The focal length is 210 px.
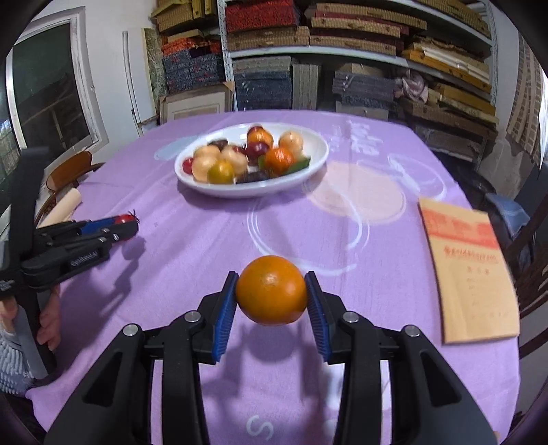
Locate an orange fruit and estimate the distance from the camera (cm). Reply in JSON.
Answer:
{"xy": [271, 289], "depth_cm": 10.1}

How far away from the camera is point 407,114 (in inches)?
39.84

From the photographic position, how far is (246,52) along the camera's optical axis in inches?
40.34

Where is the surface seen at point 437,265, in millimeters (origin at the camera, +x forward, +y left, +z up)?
(177, -187, -44)

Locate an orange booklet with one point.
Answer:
[469,267]

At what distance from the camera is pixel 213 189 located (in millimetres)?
254

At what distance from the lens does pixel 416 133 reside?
98.1 centimetres

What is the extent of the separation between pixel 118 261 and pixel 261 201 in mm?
211

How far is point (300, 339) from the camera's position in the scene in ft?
0.496

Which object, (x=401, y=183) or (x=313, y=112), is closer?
(x=401, y=183)

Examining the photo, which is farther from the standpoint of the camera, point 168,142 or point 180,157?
point 168,142

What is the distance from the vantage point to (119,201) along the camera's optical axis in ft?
1.053

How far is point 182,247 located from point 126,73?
165.2cm

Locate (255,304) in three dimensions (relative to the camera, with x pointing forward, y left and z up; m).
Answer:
(0.101, 0.007, -0.039)

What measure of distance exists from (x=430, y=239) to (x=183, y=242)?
0.304 metres

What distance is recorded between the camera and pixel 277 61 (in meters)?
1.058

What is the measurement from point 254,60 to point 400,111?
1.028m

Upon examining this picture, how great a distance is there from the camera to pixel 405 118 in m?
1.056

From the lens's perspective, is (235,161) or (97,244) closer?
(97,244)
